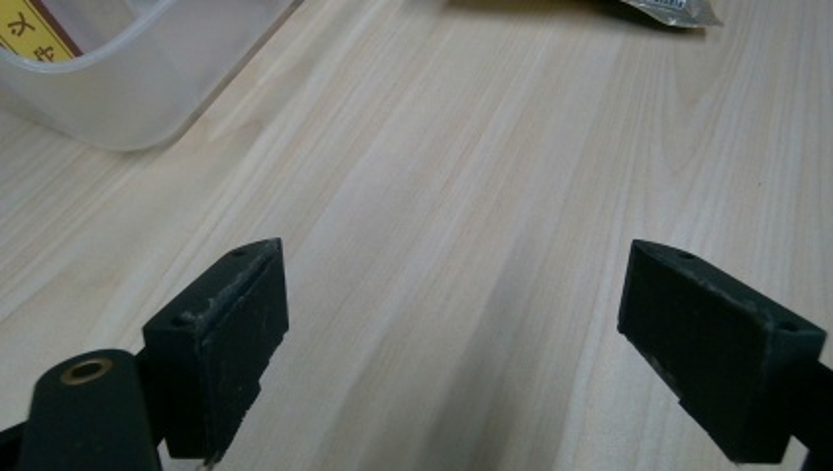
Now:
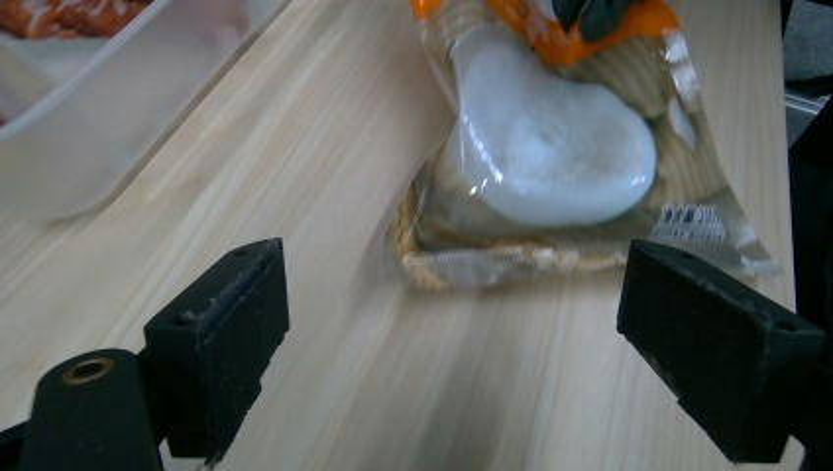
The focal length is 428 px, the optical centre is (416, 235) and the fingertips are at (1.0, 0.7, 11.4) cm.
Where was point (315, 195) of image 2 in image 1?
[369, 139]
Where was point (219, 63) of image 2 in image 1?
[276, 13]
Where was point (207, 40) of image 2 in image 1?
out of view
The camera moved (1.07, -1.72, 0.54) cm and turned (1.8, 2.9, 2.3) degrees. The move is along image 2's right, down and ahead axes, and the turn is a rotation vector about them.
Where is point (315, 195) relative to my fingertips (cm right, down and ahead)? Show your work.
Same point in image 1: (369, 139)
Lens distortion: small
Corrected for the turn = (369, 139) rotated by (-1.8, -2.9, -2.3) degrees = (344, 155)
Parallax in y = 155 - 195 = -40 px
Pixels from centre = 155 - 235 = -80 px
Depth = (focal length * move down - pixels from centre * move ahead) / parallax = (428 * (-1.72) - (-80) * 0.54) / (-40) = (-736.16 - (-43.2)) / (-40) = -692.96 / (-40) = 17.3 cm
Right of the camera = (x - centre x) * depth / focal length = (315 - 416) * 17.3 / 428 = -4.1 cm
Down from the camera = (y - centre y) * depth / focal length = (195 - 235) * 17.3 / 428 = -1.6 cm
Offset = (right, down, depth) - fingertips = (-4.1, -1.6, 17.3) - (1.0, 0.7, 11.4) = (-5.1, -2.3, 5.9) cm
Would closing now pinch that exact spot? no
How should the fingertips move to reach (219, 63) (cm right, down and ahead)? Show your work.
Same point in image 1: (276, 13)
Lens distortion: small
Corrected for the turn = (276, 13) rotated by (-1.8, -2.9, -2.3) degrees = (245, 32)
Parallax in y = 32 - 63 = -31 px
Pixels from centre = 32 - 235 = -203 px
Depth = (focal length * move down - pixels from centre * move ahead) / parallax = (428 * (-1.72) - (-203) * 0.54) / (-31) = (-736.16 - (-109.62)) / (-31) = -626.54 / (-31) = 20.2 cm
Right of the camera = (x - centre x) * depth / focal length = (219 - 416) * 20.2 / 428 = -9.3 cm
Down from the camera = (y - centre y) * depth / focal length = (63 - 235) * 20.2 / 428 = -8.1 cm
Offset = (right, down, depth) - fingertips = (-9.3, -8.1, 20.2) - (1.0, 0.7, 11.4) = (-10.3, -8.8, 8.8) cm
Would closing now pinch that exact spot? no
